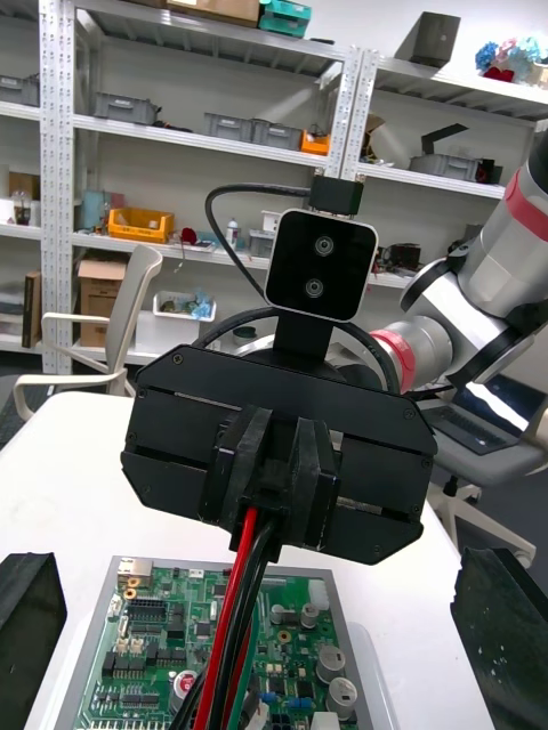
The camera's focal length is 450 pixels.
Query: Quick one: the spot at (380,21) or the spot at (179,583), which is farther out from the camera?
Result: The spot at (380,21).
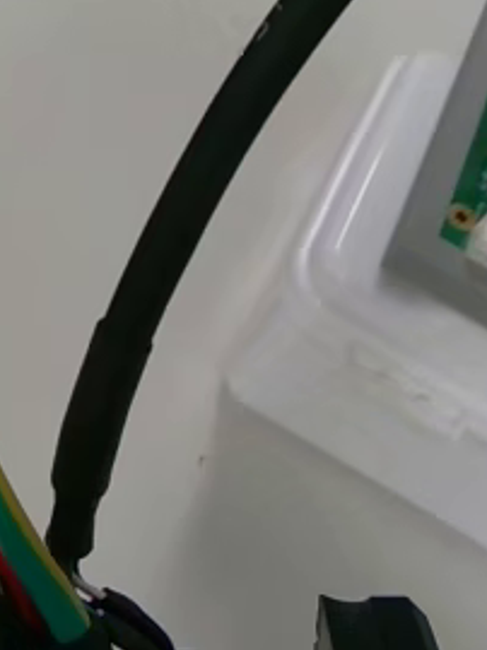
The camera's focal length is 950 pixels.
Query: Quick one: the spot at (480,591) or the spot at (476,99), which is farther out from the camera?
Result: The spot at (480,591).
